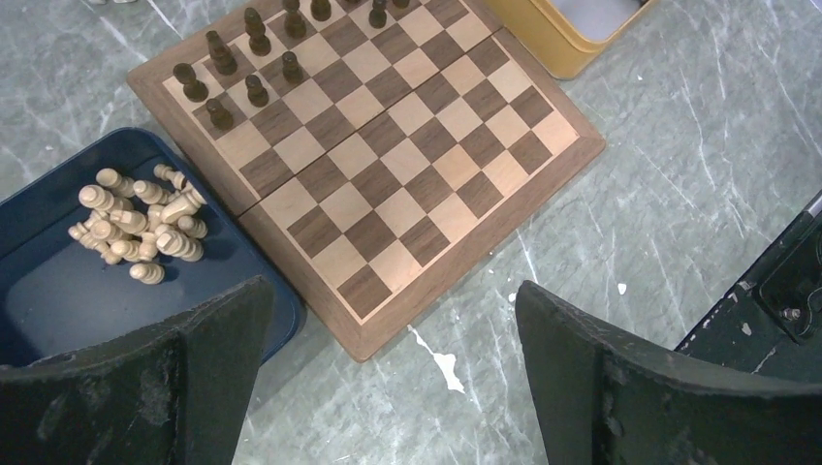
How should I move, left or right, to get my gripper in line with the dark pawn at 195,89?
left

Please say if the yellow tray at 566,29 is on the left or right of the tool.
right

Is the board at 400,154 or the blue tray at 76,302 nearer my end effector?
the board

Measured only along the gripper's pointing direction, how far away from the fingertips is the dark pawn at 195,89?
20.1 centimeters

